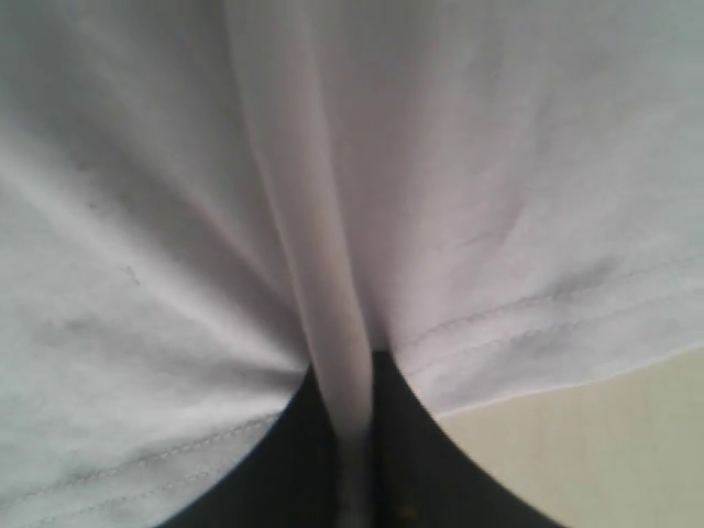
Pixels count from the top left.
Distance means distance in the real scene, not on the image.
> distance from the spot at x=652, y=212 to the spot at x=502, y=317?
36 mm
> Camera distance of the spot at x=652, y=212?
108 mm
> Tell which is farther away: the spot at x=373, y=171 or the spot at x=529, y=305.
the spot at x=529, y=305
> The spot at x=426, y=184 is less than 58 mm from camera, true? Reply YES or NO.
NO
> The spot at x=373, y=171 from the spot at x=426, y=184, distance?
11 mm
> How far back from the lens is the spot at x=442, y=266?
109 mm
